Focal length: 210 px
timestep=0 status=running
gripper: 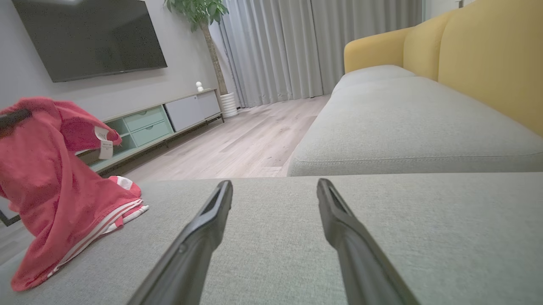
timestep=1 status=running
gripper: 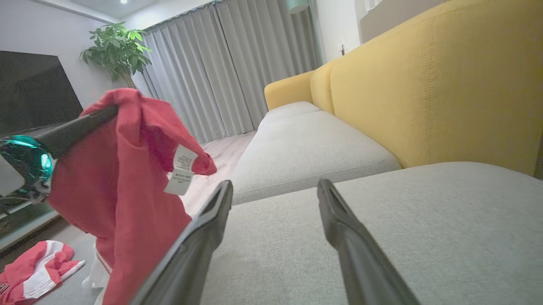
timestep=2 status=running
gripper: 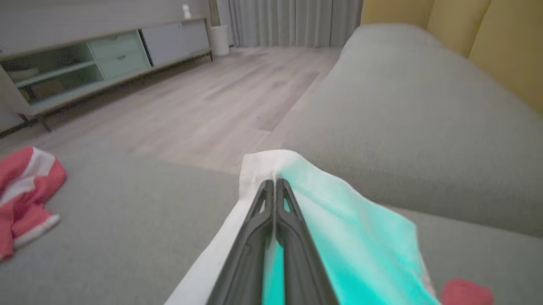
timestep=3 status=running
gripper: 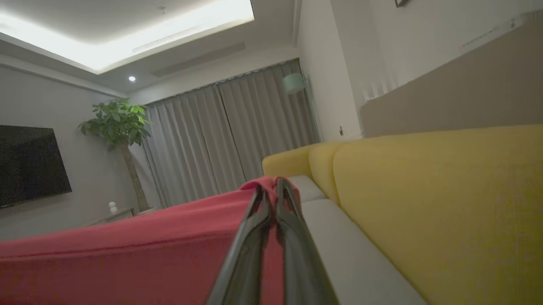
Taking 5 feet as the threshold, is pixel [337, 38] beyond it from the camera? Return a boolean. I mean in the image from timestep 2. True
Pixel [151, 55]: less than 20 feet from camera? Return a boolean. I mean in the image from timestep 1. True
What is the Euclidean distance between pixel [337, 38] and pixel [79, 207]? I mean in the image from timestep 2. 11.2 feet.
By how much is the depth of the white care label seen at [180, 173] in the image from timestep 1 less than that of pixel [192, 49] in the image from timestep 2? 6.7 feet.
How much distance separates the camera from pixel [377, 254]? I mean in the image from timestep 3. 2.2 feet.
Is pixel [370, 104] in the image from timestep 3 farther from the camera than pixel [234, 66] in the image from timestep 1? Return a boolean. False
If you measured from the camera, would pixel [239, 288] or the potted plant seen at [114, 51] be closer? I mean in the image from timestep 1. Pixel [239, 288].
